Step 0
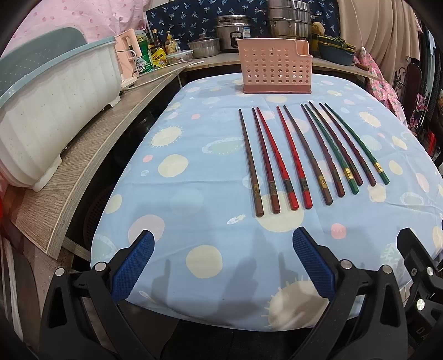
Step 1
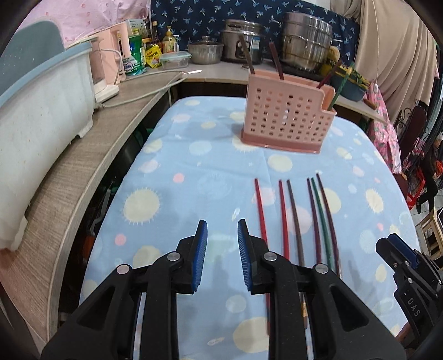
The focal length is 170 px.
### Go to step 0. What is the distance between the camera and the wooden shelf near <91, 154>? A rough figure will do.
Close to 20 cm.

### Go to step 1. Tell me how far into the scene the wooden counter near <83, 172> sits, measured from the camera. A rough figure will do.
Roughly 20 cm from the viewpoint.

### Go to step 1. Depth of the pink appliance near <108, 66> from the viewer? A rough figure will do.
Estimated at 40 cm.

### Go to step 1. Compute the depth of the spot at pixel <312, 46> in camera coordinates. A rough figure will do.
Roughly 54 cm from the viewpoint.

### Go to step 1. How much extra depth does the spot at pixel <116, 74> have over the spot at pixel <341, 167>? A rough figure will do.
Close to 14 cm.

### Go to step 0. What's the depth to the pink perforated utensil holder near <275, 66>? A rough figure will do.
It's roughly 33 cm from the lens.

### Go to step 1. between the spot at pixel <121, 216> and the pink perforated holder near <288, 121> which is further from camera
The pink perforated holder near <288, 121> is the farther one.

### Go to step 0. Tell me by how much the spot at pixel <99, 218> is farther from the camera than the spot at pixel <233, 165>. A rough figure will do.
Estimated 26 cm.

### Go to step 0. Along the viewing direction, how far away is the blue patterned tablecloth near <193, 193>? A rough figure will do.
Close to 21 cm.

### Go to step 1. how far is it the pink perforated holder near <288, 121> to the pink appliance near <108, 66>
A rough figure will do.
Best guess: 61 cm.

